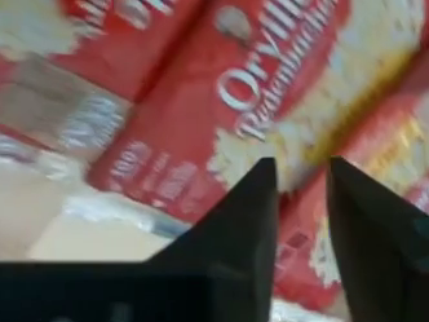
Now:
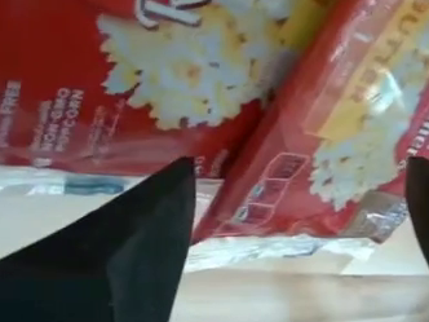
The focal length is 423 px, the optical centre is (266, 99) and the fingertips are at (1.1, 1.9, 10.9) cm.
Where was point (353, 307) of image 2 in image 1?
out of view
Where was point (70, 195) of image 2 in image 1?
[151, 234]
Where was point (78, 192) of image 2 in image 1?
[158, 233]
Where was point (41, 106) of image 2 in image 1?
[172, 170]
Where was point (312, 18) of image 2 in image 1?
[327, 148]
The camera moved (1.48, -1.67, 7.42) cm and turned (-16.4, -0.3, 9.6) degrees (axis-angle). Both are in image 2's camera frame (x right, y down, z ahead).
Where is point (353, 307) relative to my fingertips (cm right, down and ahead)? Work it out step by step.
In image 1: out of view, so can't triangulate
Estimated depth ≈ 26.1 cm
Right of the camera = (x − centre x) × depth ÷ focal length = (353 − 266) × 26.1 ÷ 423 = 5.4 cm
Down from the camera = (y − centre y) × depth ÷ focal length = (307 − 99) × 26.1 ÷ 423 = 12.8 cm
Offset = (right, down, depth) − fingertips = (5.4, 12.8, 26.1) − (1.1, 1.9, 10.9) = (4.3, 10.9, 15.2) cm
Is that point where the fingertips would close? no
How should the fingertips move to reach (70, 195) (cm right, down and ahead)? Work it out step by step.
In image 1: (151, 234)
Lens distortion: small
Without the rotation = (151, 234) rotated by (16.4, 0.3, -9.6) degrees = (172, 125)
Shift in x = 172 − 70 = 102 px
Pixels from centre = 172 − 266 = -94 px
Depth = (focal length × move right − pixels from centre × move ahead) ÷ shift = (423 × 1.48 − (-94) × 7.42) ÷ 102 = (626.04 − (-697.48)) ÷ 102 = 1323.52 ÷ 102 = 13.0 cm
Right of the camera = (x − centre x) × depth ÷ focal length = (70 − 266) × 13.0 ÷ 423 = -6.0 cm
Down from the camera = (y − centre y) × depth ÷ focal length = (195 − 99) × 13.0 ÷ 423 = 3.0 cm
Offset = (right, down, depth) − fingertips = (-6.0, 3.0, 13.0) − (1.1, 1.9, 10.9) = (-7.1, 1.1, 2.1) cm
Is that point where the fingertips would close? no
